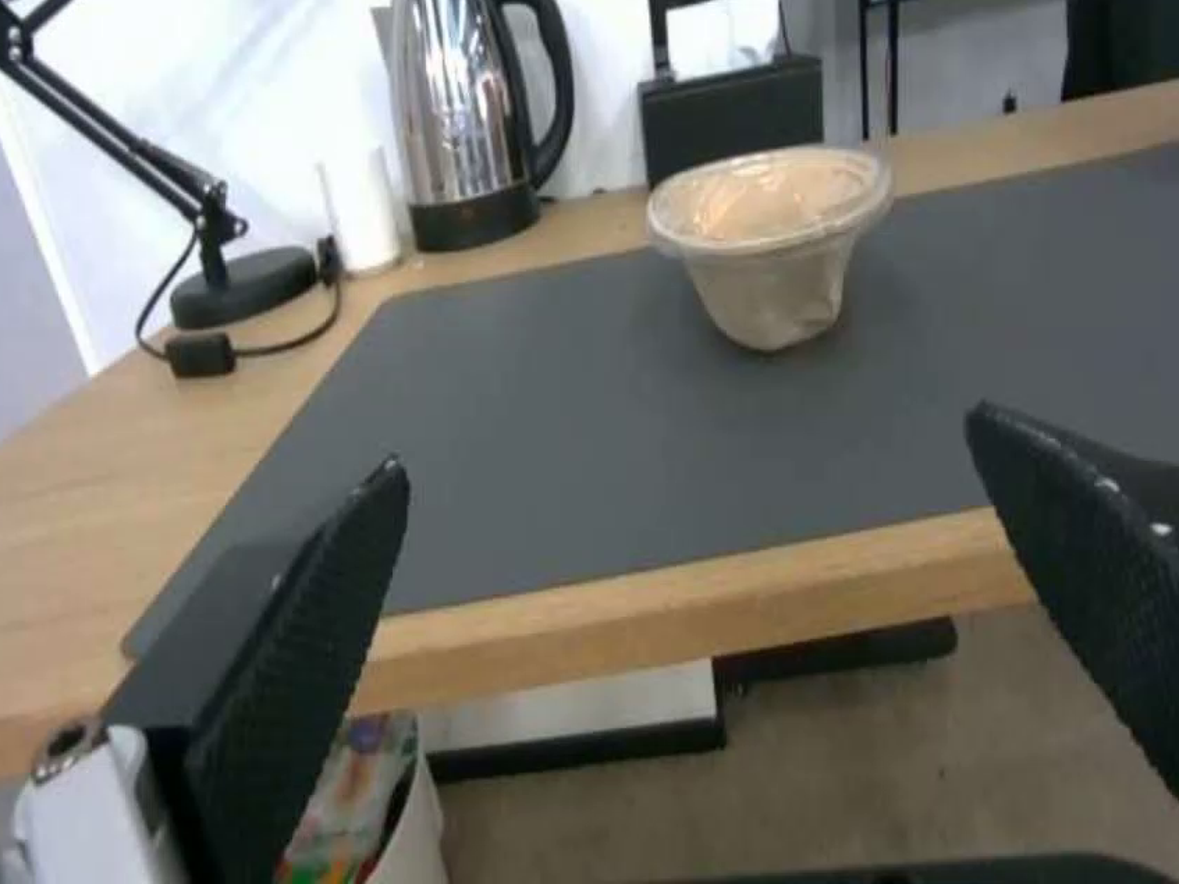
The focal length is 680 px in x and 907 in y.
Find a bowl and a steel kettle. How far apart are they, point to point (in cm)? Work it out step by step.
Bowl: at (777, 287), depth ≈ 37.2 cm
Steel kettle: at (475, 164), depth ≈ 72.5 cm
Difference in the image plane ≈ 28.2 cm
Depth difference = 72.5 - 37.2 = 35.3 cm
Total distance = √(difference in the image plane² + depth difference²) = √(28.2² + 35.3²) = 45.2 cm
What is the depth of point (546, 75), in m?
0.827
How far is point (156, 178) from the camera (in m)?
0.678
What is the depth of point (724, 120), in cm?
73.7
